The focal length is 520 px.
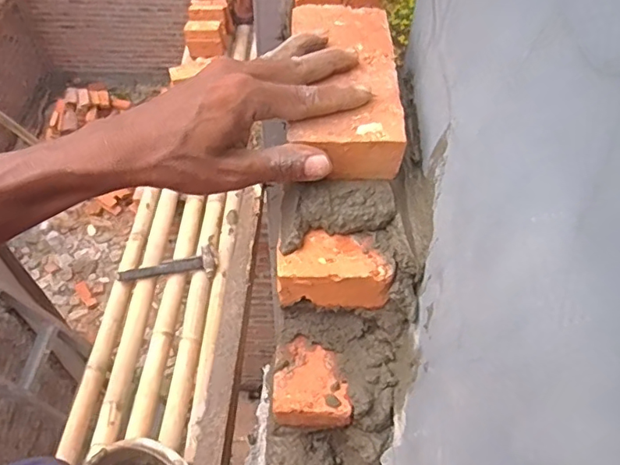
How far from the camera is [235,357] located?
57.1 centimetres

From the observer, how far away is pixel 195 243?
1745 millimetres

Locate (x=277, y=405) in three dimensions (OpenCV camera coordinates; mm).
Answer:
(-23, 121, 364)

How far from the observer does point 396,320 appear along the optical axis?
0.369m

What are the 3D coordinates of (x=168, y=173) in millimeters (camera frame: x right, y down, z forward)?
(-87, -36, 321)

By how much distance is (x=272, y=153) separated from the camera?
333 millimetres

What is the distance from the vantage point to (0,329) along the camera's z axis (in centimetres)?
228.2

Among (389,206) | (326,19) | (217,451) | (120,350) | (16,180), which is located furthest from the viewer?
(120,350)

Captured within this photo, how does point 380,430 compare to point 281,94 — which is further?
point 380,430

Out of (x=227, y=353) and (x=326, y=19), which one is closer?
(x=326, y=19)

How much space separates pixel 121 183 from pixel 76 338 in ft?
7.590

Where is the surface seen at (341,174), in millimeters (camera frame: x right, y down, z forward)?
(22, -40, 359)

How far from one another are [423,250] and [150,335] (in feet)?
4.437

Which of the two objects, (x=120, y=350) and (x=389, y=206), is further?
(x=120, y=350)

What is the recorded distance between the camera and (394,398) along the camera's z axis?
36.4 centimetres

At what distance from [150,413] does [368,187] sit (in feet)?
4.266

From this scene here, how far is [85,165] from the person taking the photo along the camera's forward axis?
1.023 ft

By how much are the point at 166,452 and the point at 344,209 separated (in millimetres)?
1033

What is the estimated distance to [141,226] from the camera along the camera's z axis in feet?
5.777

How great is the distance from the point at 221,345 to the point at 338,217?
288 mm

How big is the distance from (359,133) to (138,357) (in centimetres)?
134.8

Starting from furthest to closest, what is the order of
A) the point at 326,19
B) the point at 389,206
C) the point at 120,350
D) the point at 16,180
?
the point at 120,350 > the point at 326,19 > the point at 389,206 > the point at 16,180

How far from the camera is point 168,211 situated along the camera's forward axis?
1.793 meters
